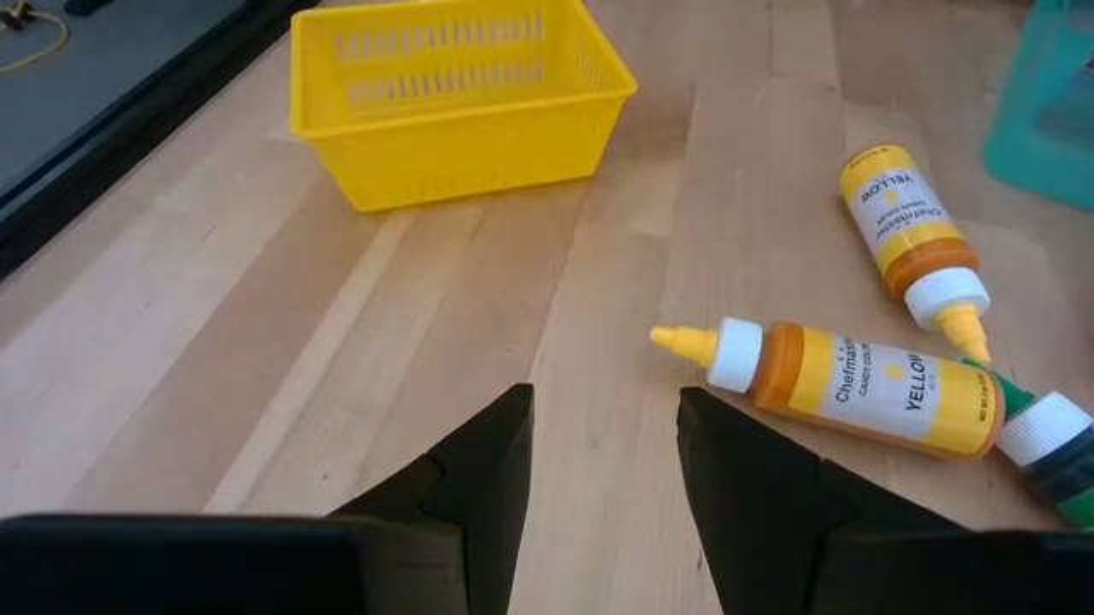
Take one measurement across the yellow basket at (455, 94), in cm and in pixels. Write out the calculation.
Actual size ≈ 15.3 cm
Opposite edges: (291, 115), (637, 82)
Apparent size = √((637 − 291)² + (115 − 82)²) = 348 px
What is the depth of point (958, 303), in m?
0.224
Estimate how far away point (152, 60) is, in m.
1.836
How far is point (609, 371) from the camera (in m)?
0.227
